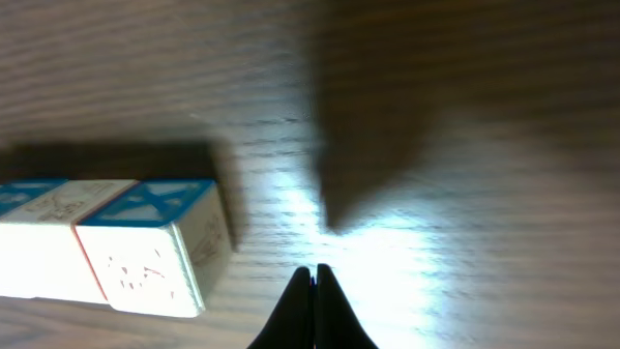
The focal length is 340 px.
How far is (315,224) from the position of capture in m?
0.11

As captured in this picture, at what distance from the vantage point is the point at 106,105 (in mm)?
106

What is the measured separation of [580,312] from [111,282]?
0.14 meters

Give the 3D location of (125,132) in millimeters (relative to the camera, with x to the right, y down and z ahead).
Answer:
(-60, -14, 109)

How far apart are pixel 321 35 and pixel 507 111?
0.163 ft

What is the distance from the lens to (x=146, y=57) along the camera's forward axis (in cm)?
9.6

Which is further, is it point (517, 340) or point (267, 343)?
point (517, 340)

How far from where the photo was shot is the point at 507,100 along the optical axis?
0.08 metres

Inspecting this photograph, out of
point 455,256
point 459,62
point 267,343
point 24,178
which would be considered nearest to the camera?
point 267,343

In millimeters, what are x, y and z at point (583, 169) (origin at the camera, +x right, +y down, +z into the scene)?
(68, -1, 84)

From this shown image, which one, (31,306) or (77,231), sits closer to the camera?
(77,231)

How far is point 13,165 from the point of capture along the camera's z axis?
0.415 feet

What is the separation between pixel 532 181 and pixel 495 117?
21 millimetres

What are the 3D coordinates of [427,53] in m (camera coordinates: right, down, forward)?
(0.028, -0.029, 0.081)

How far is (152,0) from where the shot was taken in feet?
0.29

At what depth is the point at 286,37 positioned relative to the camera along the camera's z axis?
86 mm

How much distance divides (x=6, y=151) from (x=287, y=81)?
11.5cm

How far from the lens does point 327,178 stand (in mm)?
100

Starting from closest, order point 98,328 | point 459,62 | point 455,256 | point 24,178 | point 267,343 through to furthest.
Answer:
point 267,343 → point 459,62 → point 455,256 → point 24,178 → point 98,328

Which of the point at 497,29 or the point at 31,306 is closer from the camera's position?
the point at 497,29

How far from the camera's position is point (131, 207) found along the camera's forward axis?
0.10 m

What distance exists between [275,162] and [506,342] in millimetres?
96

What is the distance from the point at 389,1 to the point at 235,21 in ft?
0.13
